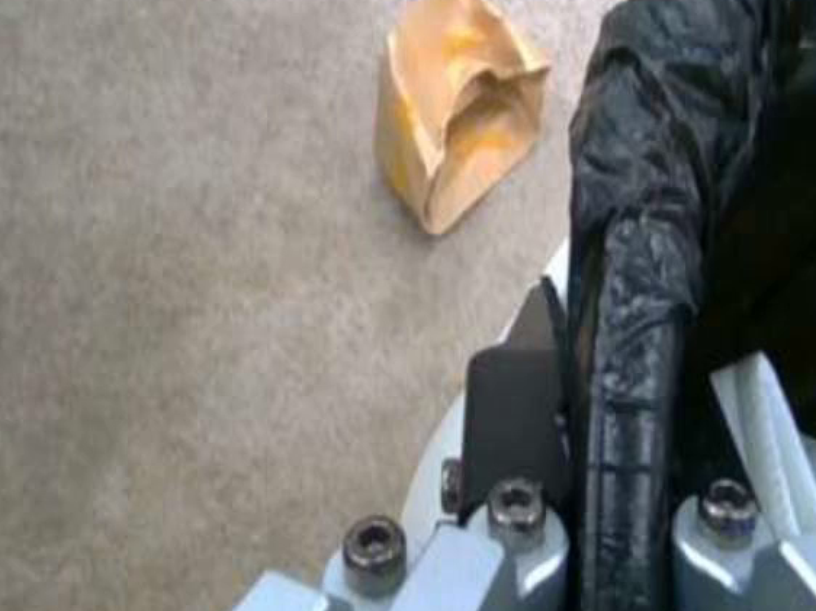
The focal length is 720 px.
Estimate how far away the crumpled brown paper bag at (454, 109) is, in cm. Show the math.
Real span ≈ 14.3 cm
Edge pixels: (387, 36), (509, 170)
Apparent span = √((509 − 387)² + (170 − 36)²) = 181 px
Distance from the camera = focal length × real span / apparent span = 720 × 14.3 / 181 = 56.9 cm
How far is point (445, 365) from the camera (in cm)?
52.8
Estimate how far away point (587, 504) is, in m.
0.098
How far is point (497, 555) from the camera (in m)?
0.087
